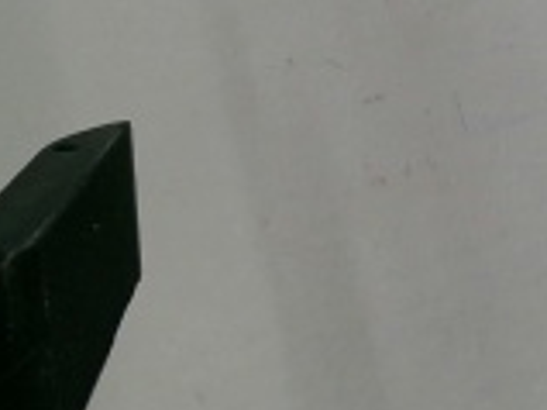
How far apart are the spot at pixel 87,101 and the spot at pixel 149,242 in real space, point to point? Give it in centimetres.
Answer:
The spot at pixel 87,101 and the spot at pixel 149,242 sit about 5.0 centimeters from each other.
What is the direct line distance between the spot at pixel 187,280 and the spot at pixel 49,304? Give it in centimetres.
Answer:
Going straight from the spot at pixel 187,280 to the spot at pixel 49,304 covers 17.5 centimeters.
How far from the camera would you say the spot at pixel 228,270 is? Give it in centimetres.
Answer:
Along the camera's viewing axis, the spot at pixel 228,270 is 25.1 centimeters out.
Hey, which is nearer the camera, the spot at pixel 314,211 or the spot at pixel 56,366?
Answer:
Between the spot at pixel 314,211 and the spot at pixel 56,366, the one that comes first in depth is the spot at pixel 56,366.
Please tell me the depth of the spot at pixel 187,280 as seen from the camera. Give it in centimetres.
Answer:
The depth of the spot at pixel 187,280 is 25.1 centimeters.
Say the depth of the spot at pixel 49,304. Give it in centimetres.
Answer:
From the lens, the spot at pixel 49,304 is about 7.6 centimeters away.
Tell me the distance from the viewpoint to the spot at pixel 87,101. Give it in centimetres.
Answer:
The spot at pixel 87,101 has a depth from the camera of 24.0 centimeters.
